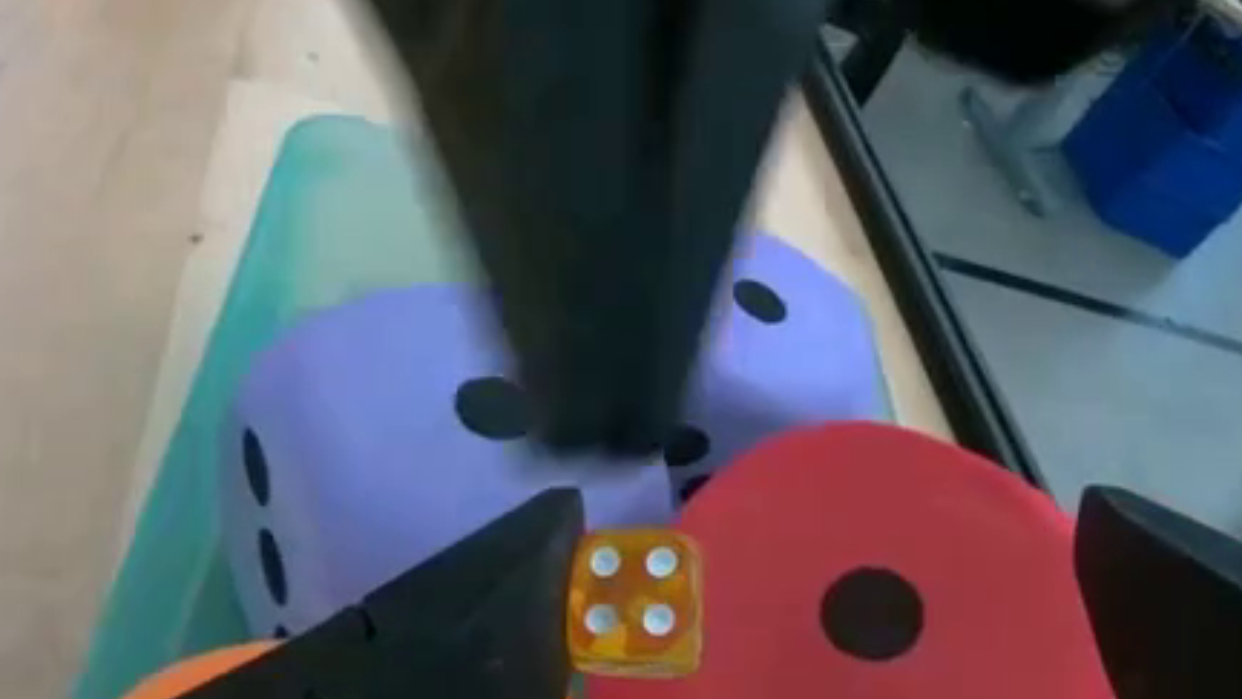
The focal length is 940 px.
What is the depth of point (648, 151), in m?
0.08
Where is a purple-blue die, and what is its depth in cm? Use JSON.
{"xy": [360, 464], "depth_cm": 17.7}
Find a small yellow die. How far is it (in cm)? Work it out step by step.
Position in the image: (633, 608)
Edges: (635, 530), (635, 677)
Apparent size = 677 - 530 = 147 px
Actual size ~ 1.6 cm
Depth = focal length * actual size / apparent size = 940 * 1.6 / 147 = 10.2 cm
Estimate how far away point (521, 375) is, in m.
0.08
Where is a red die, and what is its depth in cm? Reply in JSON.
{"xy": [878, 637], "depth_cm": 16.1}
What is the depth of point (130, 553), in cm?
21.9
